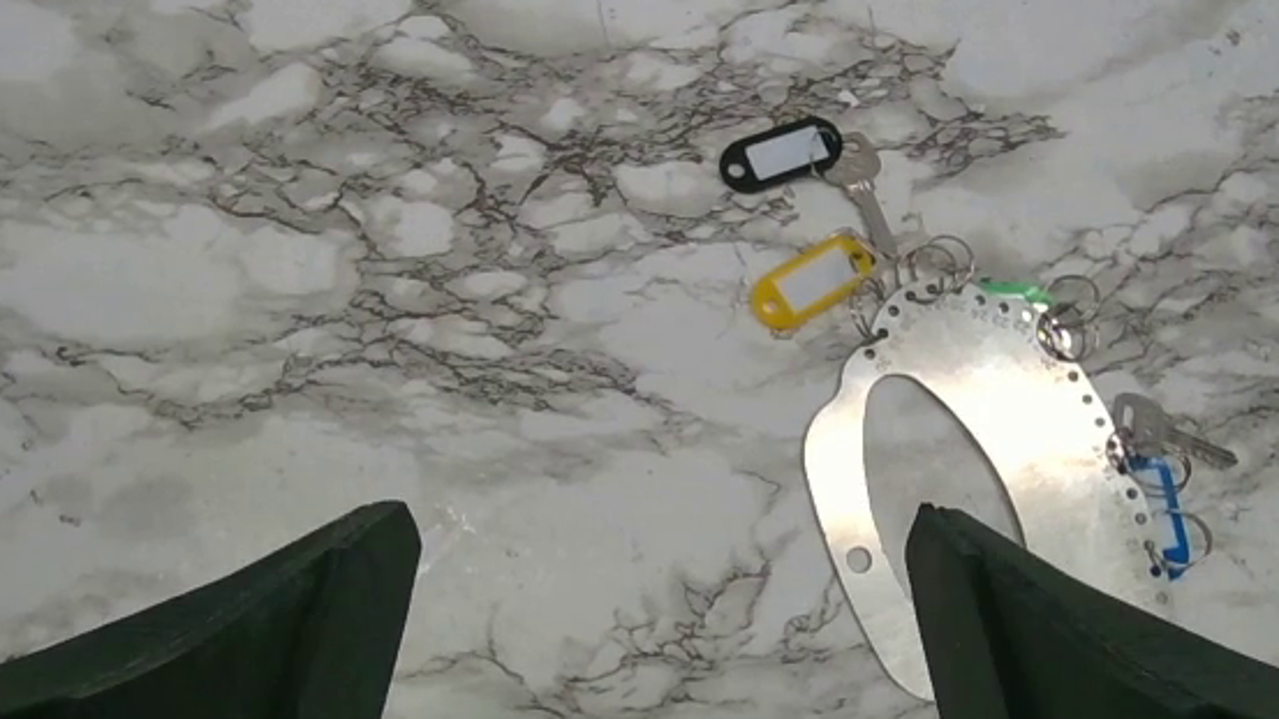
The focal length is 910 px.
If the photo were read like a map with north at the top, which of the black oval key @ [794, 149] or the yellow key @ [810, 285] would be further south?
The yellow key.
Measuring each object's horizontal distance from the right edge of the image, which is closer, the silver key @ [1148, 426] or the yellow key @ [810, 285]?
The silver key.
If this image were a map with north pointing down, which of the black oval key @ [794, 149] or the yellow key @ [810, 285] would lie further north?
The yellow key.
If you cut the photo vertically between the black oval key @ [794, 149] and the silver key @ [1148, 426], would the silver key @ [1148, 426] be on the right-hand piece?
Yes.
